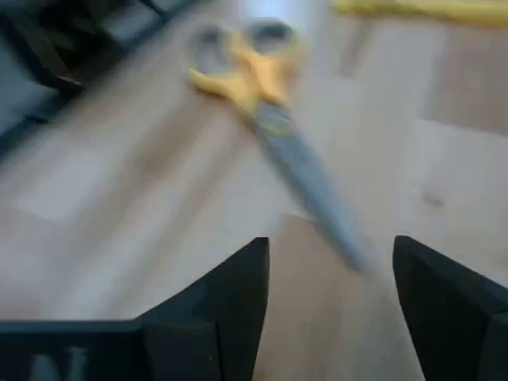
wrist-cam vertical offset from the tool axis to the yellow-handled scissors @ <242, 61>: up by 0.06 m
the yellow-handled scissors @ <242, 61> forward offset from fingertips along the gripper's pointing direction: 0.13 m
the yellow-handled scissors @ <242, 61> lateral offset from jaws: left by 0.04 m
